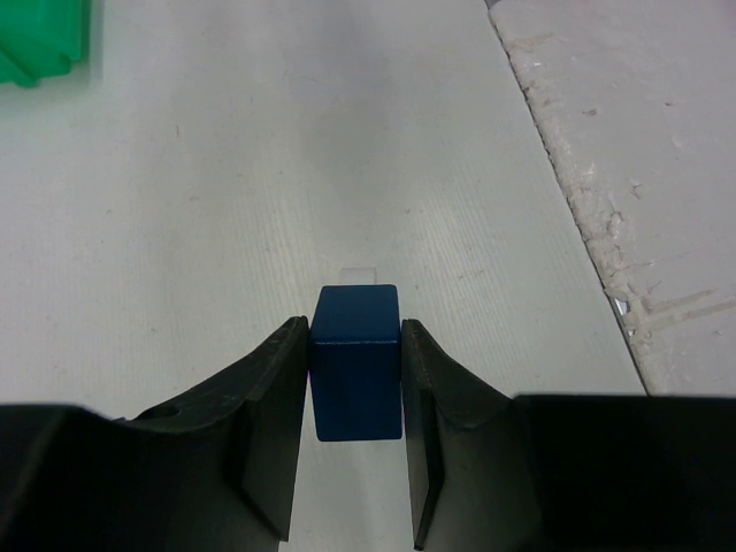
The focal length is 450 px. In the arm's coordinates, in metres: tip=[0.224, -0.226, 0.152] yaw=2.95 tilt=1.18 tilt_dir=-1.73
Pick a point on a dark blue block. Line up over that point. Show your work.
Dark blue block: at (357, 327)
Spot straight below the gripper: (350, 353)
Gap right in the picture ≈ 0.003 m
Gap up in the picture ≈ 0.008 m
Picture right, in the arm's axes = (cos(yaw), sin(yaw)) = (cos(2.95), sin(2.95)) = (-0.982, 0.190)
Picture up, in the arm's axes = (-sin(yaw), cos(yaw)) = (-0.190, -0.982)
Move = gap right × picture right + gap up × picture up = 0.003 × (-0.982, 0.190) + 0.008 × (-0.190, -0.982) = (-0.004, -0.007) m
Goal = tip + move = (0.224, -0.226) + (-0.004, -0.007) = (0.220, -0.233) m
Distance to move = √((-0.004)² + (-0.007)²) = 0.008 m
Lined up before the move (within 0.02 m)? 0.008 < 0.02, so yes
